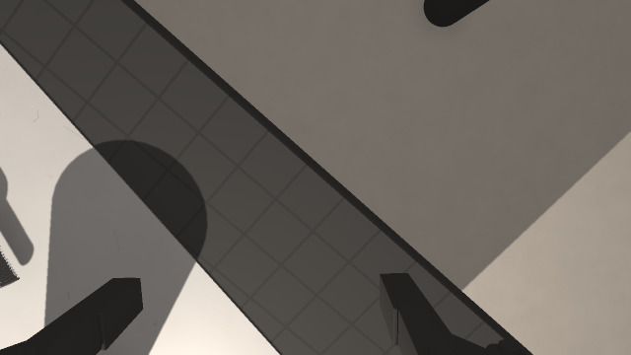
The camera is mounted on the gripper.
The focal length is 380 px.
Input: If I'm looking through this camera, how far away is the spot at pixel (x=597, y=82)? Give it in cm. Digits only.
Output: 85.9
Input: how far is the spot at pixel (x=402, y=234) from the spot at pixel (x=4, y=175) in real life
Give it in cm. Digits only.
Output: 82.2
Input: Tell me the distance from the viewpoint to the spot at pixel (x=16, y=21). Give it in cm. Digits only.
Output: 22.5
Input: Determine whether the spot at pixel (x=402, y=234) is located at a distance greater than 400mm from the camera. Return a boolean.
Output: True
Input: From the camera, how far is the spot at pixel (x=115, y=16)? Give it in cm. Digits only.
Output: 22.3
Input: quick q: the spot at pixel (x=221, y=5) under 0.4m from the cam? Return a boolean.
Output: False
